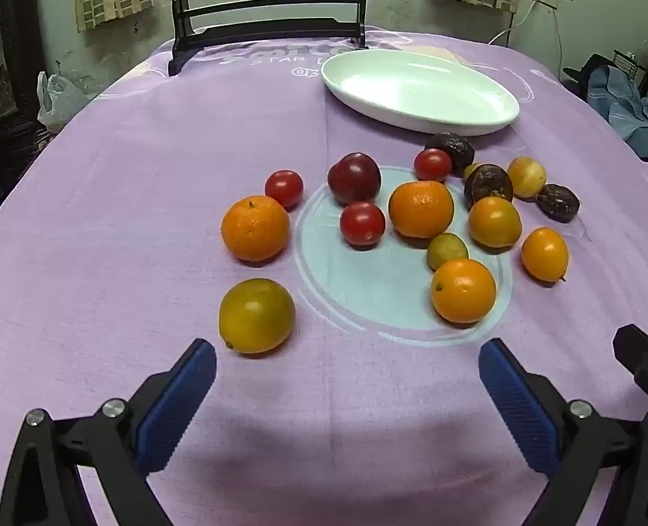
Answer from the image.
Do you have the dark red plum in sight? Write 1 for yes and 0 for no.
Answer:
1
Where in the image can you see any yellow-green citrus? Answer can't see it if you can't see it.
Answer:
256,314
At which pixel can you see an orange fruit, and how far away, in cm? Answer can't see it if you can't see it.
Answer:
464,290, 15.7 cm
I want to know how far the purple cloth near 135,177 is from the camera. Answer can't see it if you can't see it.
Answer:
About 26.9 cm
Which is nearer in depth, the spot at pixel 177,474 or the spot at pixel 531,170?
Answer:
The spot at pixel 177,474
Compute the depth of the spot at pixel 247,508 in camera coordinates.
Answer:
About 11.1 cm
